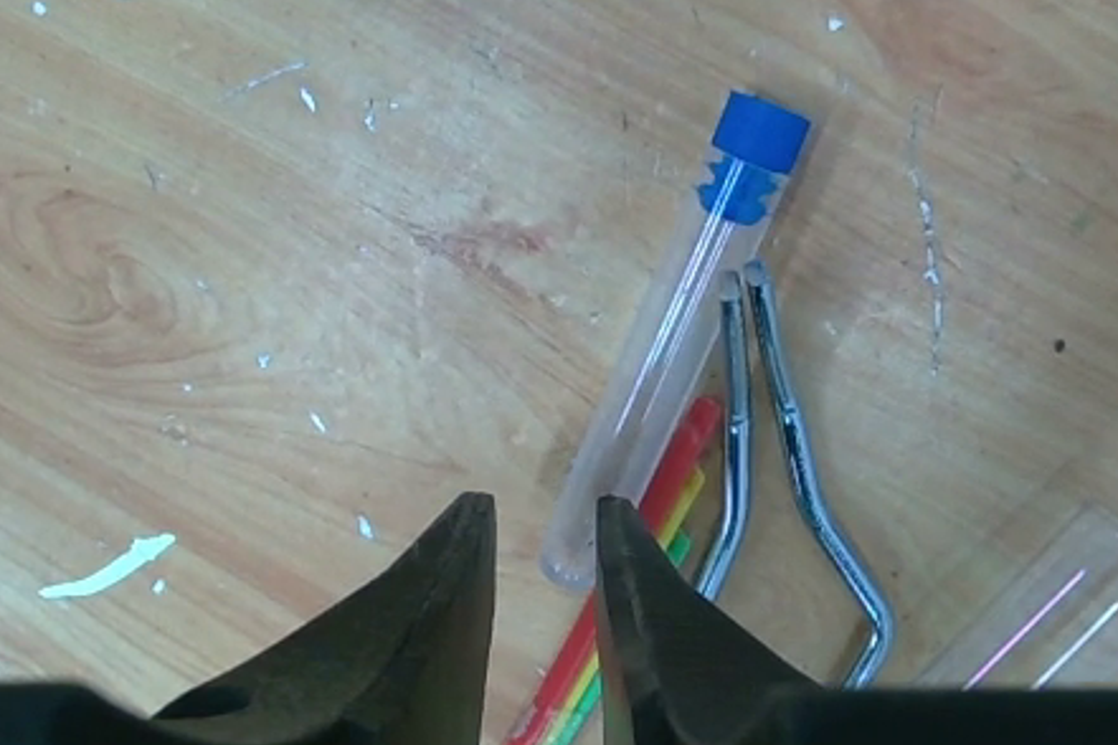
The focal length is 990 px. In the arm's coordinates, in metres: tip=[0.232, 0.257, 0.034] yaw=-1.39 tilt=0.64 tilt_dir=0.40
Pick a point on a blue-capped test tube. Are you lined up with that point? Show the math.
Blue-capped test tube: pixel (759, 138)
Spot straight below the gripper: (567, 476)
Gap right in the picture: about 0.031 m
Gap up in the picture: about 0.056 m
Picture right, in the arm's axes = (cos(yaw), sin(yaw)) = (cos(-1.39), sin(-1.39)) = (0.180, -0.984)
Picture up, in the arm's axes = (-sin(yaw), cos(yaw)) = (0.984, 0.180)
Move = gap right * picture right + gap up * picture up = 0.031 * (0.180, -0.984) + 0.056 * (0.984, 0.180) = (0.061, -0.020) m
New position = tip + move = (0.232, 0.257) + (0.061, -0.020) = (0.293, 0.237) m
Distance to move = sqrt(0.061^2 + (-0.020)^2) = 0.064 m
Lined up (within 0.02 m)? 0.064 >= 0.02, so no
